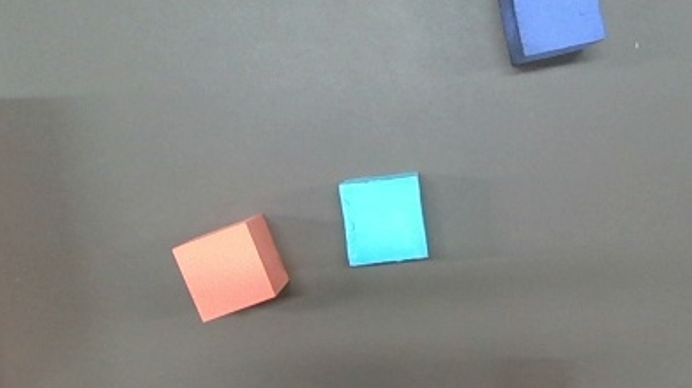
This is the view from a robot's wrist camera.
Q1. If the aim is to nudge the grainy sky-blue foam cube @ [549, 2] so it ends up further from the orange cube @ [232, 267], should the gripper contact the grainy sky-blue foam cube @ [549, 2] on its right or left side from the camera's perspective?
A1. left

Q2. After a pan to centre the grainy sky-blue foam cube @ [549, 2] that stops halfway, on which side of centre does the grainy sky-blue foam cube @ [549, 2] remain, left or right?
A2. right

